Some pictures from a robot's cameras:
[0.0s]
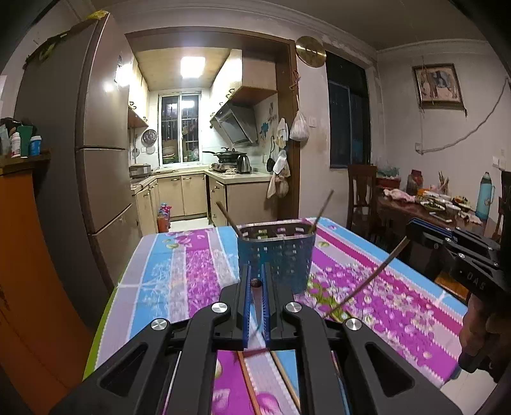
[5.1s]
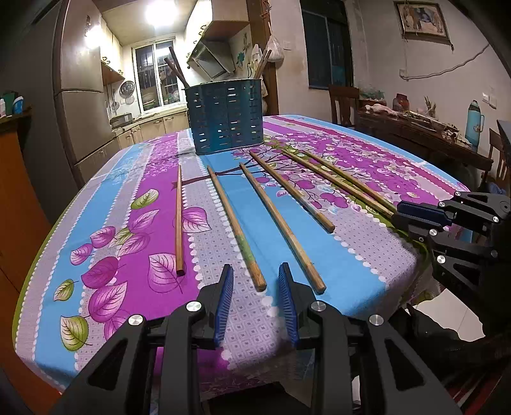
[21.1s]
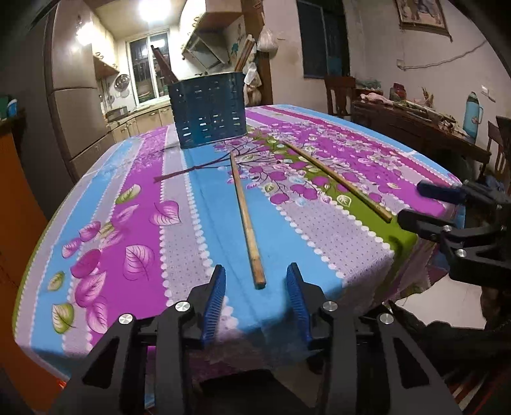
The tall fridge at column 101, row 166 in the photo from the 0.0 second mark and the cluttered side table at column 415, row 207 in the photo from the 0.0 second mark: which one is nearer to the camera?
tall fridge
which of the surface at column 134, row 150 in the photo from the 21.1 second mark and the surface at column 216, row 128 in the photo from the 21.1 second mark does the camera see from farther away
surface at column 134, row 150 in the photo from the 21.1 second mark
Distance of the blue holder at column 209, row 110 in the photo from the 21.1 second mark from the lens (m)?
0.33
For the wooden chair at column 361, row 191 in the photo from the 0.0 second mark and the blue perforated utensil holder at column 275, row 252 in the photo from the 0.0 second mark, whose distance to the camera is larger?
wooden chair
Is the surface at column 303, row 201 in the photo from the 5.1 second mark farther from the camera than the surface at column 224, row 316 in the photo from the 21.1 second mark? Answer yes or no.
yes
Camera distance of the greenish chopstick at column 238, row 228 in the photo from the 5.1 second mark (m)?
0.17
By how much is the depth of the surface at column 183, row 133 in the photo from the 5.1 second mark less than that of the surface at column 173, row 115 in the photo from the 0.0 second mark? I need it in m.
2.37
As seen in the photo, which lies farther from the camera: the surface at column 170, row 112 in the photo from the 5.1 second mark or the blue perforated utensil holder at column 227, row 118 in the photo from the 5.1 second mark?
surface at column 170, row 112 in the photo from the 5.1 second mark
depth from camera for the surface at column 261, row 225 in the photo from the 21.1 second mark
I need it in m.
0.17
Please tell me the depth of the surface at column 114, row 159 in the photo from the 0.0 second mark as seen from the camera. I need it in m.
0.81
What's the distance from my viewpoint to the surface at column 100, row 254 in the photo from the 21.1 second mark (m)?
0.16
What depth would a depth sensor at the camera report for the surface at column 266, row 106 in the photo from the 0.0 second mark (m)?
1.94
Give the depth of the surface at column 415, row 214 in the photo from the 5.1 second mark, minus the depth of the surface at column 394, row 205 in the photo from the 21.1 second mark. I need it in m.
-0.04
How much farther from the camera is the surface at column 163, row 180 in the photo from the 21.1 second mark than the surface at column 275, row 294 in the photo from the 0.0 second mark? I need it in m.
0.17
